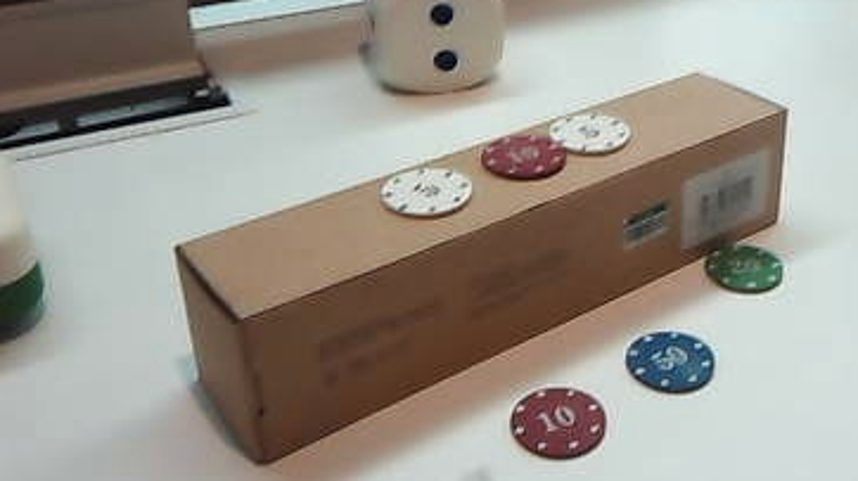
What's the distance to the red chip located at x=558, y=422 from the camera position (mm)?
428 millimeters.
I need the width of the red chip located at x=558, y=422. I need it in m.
I'd put it at 0.037 meters.
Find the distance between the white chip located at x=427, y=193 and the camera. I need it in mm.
It's roughly 456 millimeters from the lens.
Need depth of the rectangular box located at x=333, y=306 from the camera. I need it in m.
About 0.402 meters from the camera.
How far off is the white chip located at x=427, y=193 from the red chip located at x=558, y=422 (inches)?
~4.3 inches
